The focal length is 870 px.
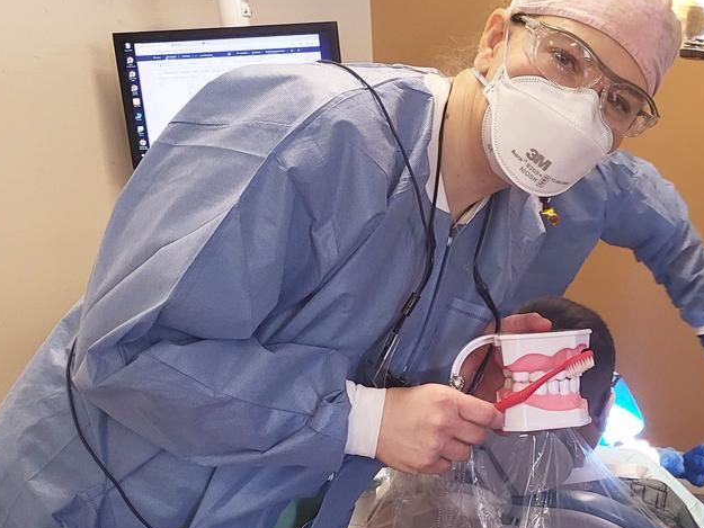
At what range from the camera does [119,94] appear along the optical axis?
6.32 ft

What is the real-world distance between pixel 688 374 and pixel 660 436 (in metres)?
0.19

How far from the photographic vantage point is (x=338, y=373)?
942 millimetres

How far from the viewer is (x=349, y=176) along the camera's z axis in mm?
945

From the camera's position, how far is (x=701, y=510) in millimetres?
1415

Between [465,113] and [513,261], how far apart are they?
219 millimetres

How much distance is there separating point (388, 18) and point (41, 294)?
124 centimetres

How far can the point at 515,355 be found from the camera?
0.92 meters

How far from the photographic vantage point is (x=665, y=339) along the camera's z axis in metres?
2.10

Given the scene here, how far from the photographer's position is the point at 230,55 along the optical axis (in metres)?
1.88

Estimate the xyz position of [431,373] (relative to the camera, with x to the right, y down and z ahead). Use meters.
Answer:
(0.10, 0.14, 1.09)

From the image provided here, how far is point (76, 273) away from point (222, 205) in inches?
43.4

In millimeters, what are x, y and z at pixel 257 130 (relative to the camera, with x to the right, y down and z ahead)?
(-95, -137, 918)

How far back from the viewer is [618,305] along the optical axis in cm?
218

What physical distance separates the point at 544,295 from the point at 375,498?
1.51ft

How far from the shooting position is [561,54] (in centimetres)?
95

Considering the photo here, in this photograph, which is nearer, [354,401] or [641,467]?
[354,401]

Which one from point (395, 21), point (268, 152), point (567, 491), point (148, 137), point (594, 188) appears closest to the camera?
point (268, 152)

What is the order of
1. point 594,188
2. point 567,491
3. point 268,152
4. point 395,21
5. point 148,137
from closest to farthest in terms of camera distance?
point 268,152 → point 567,491 → point 594,188 → point 148,137 → point 395,21

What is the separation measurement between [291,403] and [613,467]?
80 cm

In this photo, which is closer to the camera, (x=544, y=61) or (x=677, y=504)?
(x=544, y=61)

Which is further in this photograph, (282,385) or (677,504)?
(677,504)

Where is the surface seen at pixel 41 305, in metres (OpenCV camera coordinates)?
(-0.62, 0.09, 1.83)
